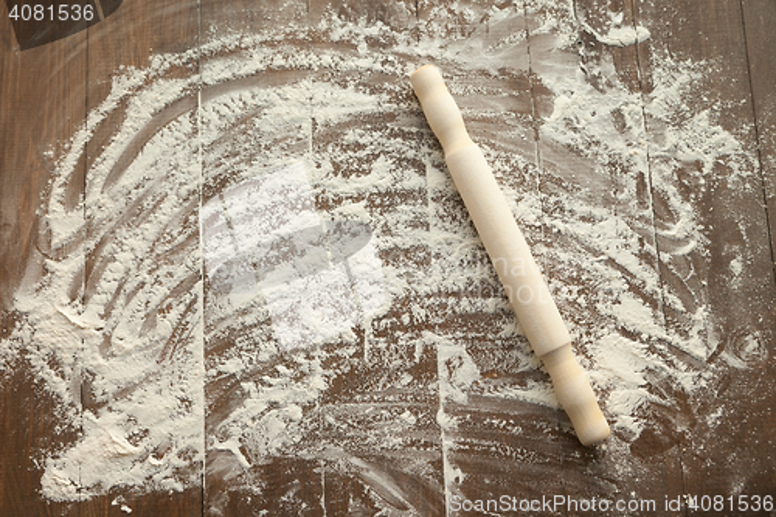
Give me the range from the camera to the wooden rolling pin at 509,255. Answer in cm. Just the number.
64.1
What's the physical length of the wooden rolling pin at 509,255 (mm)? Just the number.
395
